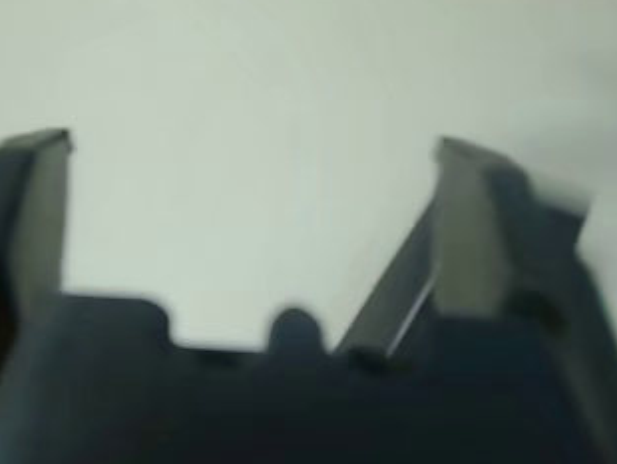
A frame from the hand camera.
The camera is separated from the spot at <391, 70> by 0.380 meters.
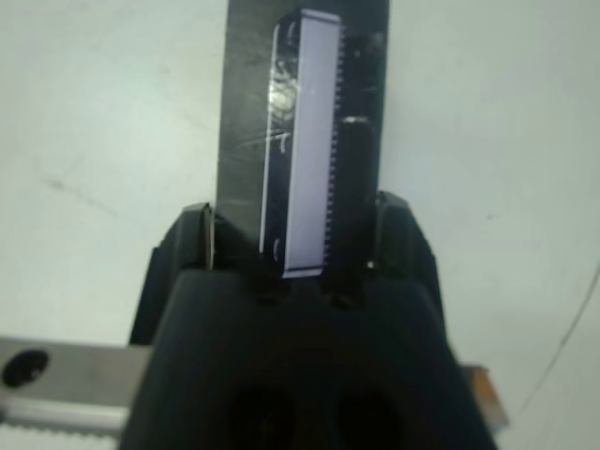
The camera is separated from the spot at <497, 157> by 0.137 meters.
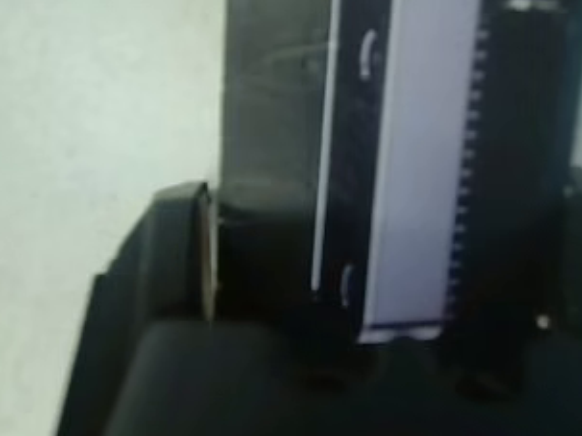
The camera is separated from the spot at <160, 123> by 0.137 meters.
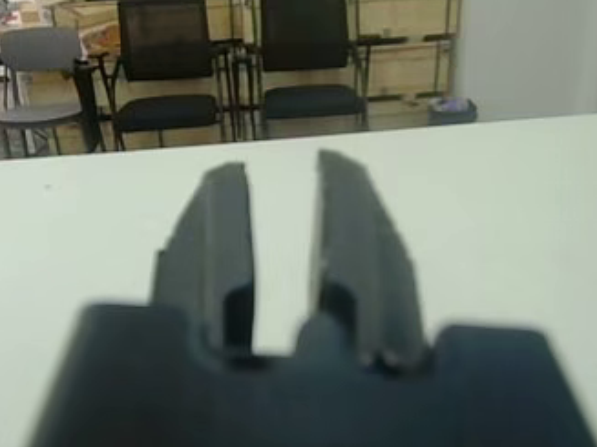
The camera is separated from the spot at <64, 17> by 2.281 meters.
